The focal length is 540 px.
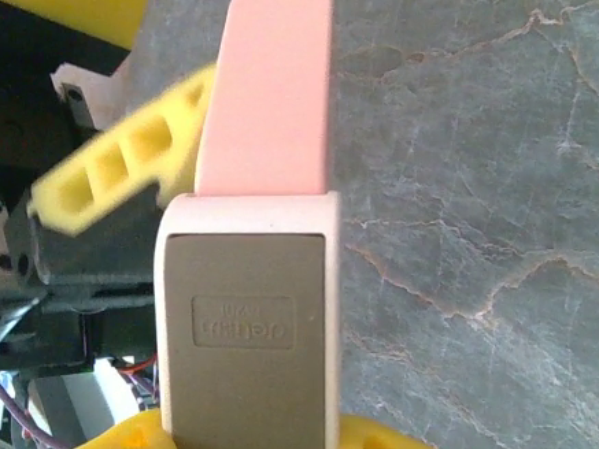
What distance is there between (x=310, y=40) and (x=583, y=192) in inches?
5.86

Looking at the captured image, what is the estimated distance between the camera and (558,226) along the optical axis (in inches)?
8.13

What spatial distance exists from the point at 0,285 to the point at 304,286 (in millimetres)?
109

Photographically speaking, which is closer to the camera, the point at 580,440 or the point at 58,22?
the point at 58,22

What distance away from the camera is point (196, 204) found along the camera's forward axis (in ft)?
0.26

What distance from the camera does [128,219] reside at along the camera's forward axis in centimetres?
12.0

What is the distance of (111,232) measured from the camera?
0.12 meters

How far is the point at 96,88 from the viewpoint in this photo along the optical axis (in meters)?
0.65

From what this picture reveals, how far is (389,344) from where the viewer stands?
27.1cm

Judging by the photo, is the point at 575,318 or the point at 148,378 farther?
the point at 148,378

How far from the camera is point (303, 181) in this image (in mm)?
83

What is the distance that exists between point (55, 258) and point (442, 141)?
182 mm

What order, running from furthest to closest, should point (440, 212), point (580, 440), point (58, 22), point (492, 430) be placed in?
point (440, 212) > point (492, 430) > point (580, 440) > point (58, 22)

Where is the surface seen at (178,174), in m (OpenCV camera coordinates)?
(-0.027, -0.011, 0.118)

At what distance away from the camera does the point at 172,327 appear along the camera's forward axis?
78 mm

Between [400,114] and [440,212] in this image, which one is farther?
[400,114]

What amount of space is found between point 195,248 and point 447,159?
0.630 ft

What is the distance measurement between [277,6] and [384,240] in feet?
0.63

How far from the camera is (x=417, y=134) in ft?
0.86

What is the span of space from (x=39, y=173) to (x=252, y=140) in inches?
4.29

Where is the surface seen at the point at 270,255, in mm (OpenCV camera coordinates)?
(-4, 4, 76)

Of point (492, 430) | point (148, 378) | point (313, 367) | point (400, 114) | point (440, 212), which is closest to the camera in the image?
point (313, 367)

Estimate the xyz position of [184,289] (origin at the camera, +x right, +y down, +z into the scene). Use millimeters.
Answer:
(-17, 10, 78)
